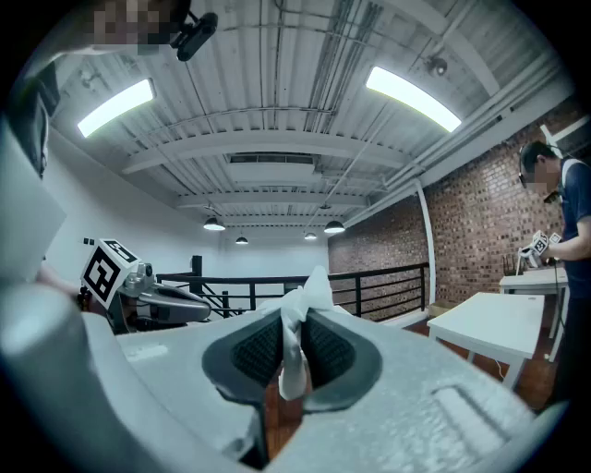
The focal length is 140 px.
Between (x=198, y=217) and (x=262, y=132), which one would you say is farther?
(x=198, y=217)

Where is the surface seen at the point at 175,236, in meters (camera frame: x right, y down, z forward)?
(-3.600, -0.032, 3.422)

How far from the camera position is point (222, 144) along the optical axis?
64.46 inches

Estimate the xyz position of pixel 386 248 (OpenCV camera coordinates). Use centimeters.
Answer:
(234.9, 28.7, 330.4)

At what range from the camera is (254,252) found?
573.2cm

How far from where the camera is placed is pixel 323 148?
181.2cm

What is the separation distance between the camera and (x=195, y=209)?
4.276 metres

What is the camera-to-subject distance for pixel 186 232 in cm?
396.9

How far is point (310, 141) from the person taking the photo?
5.867 ft

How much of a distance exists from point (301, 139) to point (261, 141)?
1.858ft

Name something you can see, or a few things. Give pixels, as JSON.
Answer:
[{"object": "tissue", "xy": [298, 326]}]

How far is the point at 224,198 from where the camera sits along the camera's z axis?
136.40 inches

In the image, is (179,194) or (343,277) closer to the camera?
(343,277)

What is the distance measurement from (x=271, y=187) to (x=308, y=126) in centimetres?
192.4

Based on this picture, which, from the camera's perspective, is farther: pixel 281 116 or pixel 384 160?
pixel 384 160

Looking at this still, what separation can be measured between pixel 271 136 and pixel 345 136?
116.2 centimetres

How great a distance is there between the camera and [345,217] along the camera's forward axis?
17.583 ft

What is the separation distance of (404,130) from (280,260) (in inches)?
219.02
